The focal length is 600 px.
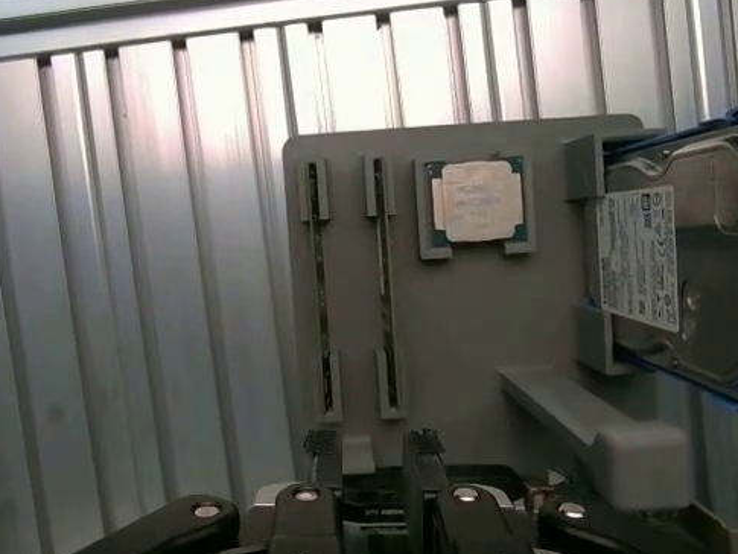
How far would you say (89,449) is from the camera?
0.351 m

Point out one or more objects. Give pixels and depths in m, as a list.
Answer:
- square silver processor (477, 204): 0.331 m
- hard drive (687, 279): 0.249 m

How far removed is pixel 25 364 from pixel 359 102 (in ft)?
0.825

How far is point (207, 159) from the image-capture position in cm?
34.4

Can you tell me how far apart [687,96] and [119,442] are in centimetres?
39.3

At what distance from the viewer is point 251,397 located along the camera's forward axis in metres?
0.354

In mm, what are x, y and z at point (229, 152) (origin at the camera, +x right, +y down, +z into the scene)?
(-82, -73, 345)

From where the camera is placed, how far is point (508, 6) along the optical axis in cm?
34.7

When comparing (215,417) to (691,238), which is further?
(215,417)

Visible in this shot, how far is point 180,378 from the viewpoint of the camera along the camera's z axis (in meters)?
0.351

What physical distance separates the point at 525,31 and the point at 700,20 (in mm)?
103

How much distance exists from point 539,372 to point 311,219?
156mm

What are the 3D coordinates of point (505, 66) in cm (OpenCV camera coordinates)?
(8.0, -12.3, 34.9)

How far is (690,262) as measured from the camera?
245mm

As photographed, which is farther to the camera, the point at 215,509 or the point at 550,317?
the point at 550,317

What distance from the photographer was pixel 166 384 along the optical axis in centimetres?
35.1

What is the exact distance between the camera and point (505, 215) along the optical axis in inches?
13.13

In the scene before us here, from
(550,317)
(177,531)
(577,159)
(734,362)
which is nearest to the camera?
(177,531)
